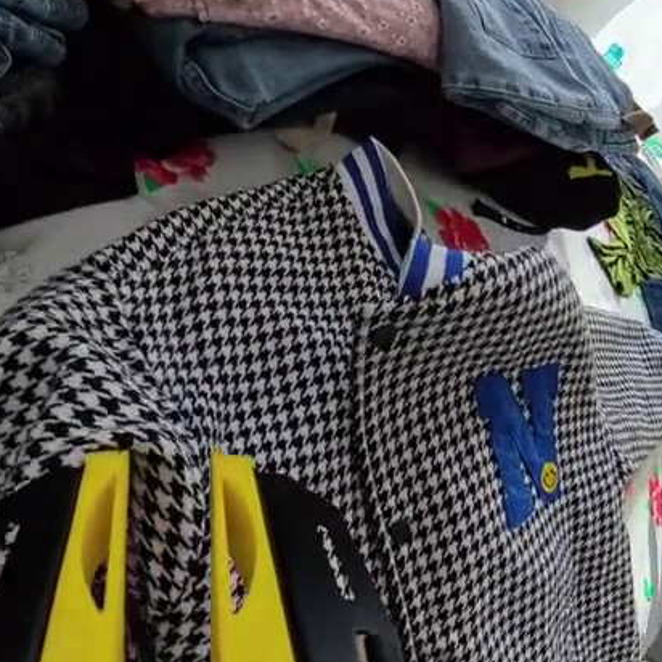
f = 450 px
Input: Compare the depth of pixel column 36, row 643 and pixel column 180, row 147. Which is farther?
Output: pixel column 180, row 147
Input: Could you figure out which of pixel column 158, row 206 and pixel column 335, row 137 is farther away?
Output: pixel column 335, row 137
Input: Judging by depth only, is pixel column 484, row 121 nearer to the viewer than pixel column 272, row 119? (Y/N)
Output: N
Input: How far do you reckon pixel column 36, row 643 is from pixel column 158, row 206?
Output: 243 mm
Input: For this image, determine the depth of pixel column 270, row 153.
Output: 317 mm
